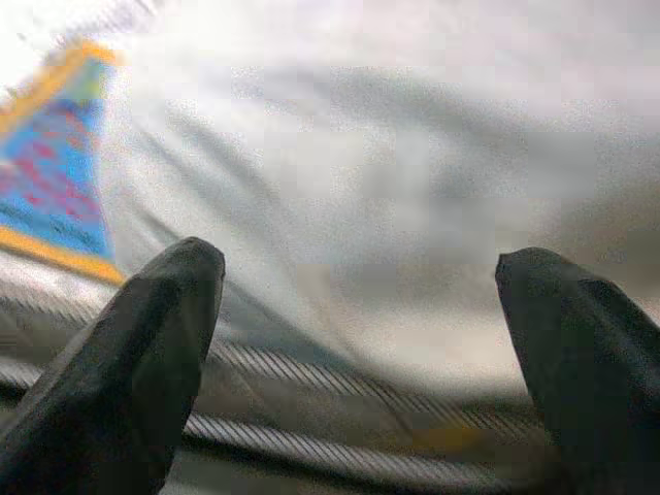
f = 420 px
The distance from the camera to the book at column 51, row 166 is 28.2 cm.
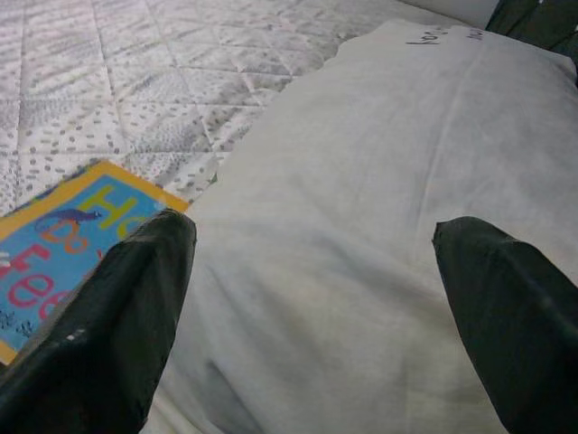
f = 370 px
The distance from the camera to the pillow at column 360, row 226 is 18.7 cm.
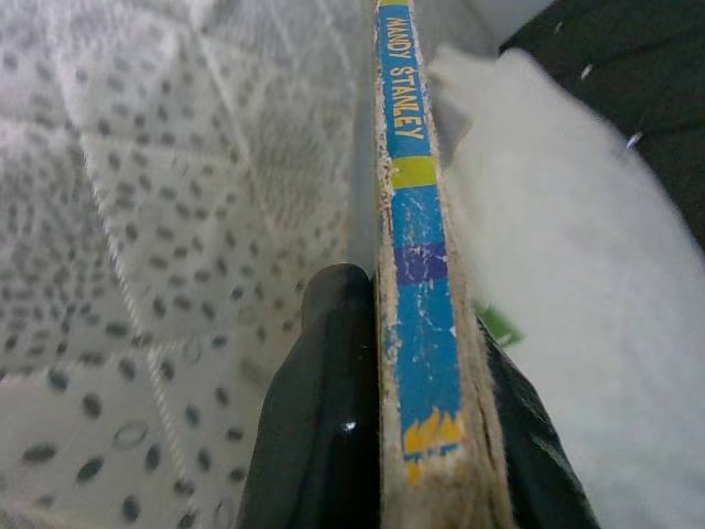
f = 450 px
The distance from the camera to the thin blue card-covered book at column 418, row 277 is 6.5 cm.
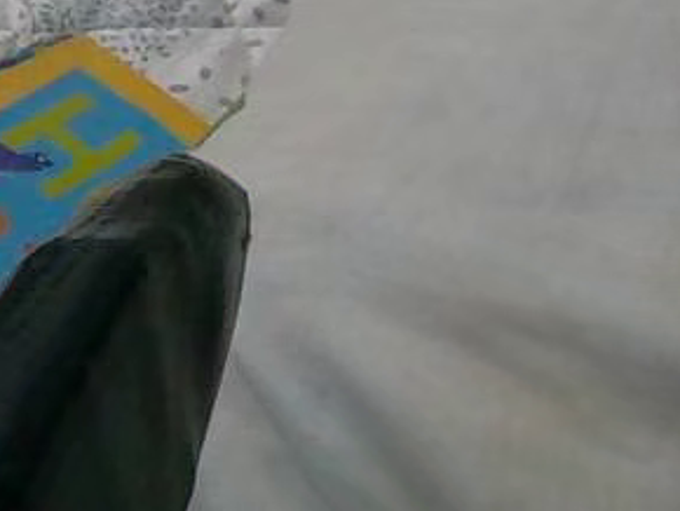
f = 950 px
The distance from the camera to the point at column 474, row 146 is 21.6 cm.
